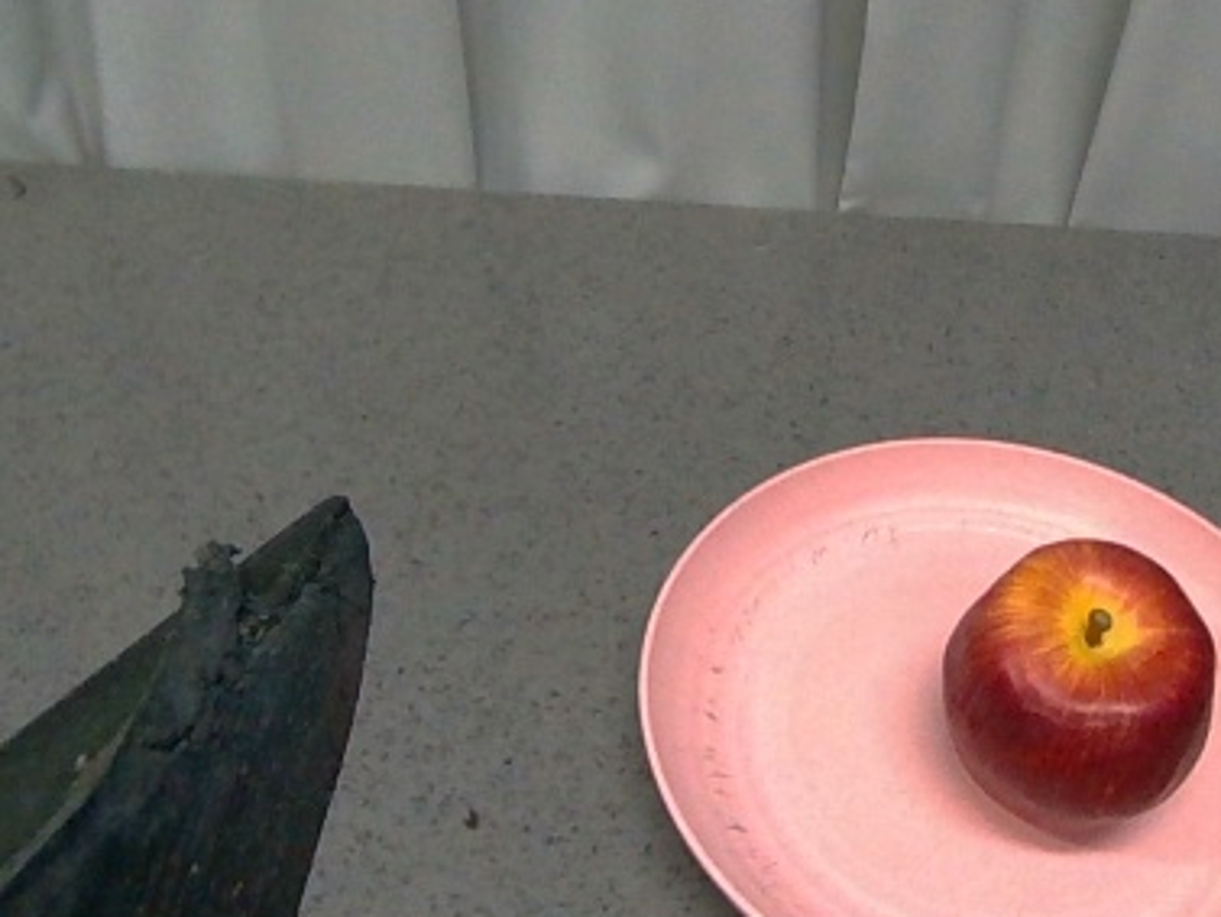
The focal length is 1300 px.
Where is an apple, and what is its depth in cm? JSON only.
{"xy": [1083, 659], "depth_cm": 36.3}
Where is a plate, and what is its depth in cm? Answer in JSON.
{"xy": [817, 789], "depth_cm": 40.0}
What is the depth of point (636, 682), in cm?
43.7
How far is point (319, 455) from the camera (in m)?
0.523
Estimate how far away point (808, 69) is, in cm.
66.1
